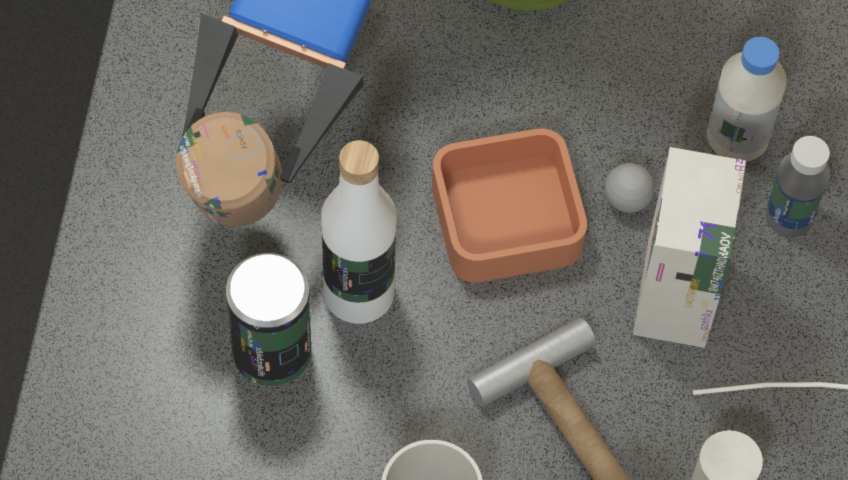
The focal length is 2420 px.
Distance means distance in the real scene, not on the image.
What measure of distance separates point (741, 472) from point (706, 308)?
14.3 cm

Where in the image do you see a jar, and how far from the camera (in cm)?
(229, 169), 190.5 cm

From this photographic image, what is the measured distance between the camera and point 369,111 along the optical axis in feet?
7.017

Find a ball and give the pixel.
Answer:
[629, 188]

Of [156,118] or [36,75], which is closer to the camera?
[156,118]

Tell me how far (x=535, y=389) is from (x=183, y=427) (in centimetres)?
29.2

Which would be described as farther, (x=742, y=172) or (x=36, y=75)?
(x=36, y=75)

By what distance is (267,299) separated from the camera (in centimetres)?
191.5

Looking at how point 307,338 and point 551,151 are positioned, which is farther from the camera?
point 551,151

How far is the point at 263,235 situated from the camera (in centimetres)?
207.9

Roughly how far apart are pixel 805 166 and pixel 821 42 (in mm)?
227

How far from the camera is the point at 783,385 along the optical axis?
6.633ft

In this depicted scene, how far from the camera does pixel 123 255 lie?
6.781 feet

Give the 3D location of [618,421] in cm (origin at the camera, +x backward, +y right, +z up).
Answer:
(-200.7, 16.1, -15.0)

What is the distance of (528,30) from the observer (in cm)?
218.2

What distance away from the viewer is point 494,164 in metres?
2.114

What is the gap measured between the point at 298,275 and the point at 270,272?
0.022 meters

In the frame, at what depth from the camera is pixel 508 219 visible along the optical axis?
6.853ft

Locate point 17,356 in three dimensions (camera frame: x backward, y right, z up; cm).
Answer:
(-299.1, -50.2, -14.4)
